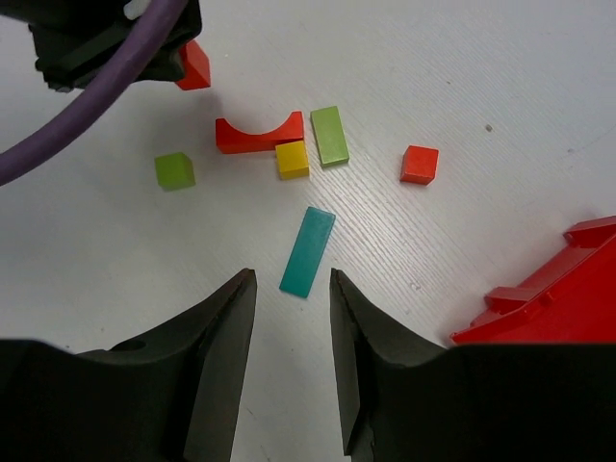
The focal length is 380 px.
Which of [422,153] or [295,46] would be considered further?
[295,46]

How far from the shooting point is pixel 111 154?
351 millimetres

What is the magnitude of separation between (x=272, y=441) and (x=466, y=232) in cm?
24.4

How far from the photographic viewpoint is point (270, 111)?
348mm

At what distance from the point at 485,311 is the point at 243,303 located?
262 millimetres

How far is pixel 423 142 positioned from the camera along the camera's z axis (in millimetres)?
338

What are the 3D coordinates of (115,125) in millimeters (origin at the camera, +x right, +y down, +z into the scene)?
(-183, -105, 354)

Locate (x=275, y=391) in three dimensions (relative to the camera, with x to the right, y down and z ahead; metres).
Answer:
(-0.028, 0.132, 0.321)

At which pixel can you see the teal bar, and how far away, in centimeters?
[306,250], 32.4 centimeters

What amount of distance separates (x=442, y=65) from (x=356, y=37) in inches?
3.31

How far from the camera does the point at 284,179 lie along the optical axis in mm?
337

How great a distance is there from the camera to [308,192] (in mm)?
338

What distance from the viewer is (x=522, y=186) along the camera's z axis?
0.330 meters

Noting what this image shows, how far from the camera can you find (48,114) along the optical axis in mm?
359

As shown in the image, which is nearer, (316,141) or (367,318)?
(367,318)

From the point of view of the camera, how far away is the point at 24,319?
338 millimetres

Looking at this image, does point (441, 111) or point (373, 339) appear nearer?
point (373, 339)

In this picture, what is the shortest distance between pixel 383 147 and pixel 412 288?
0.127 metres
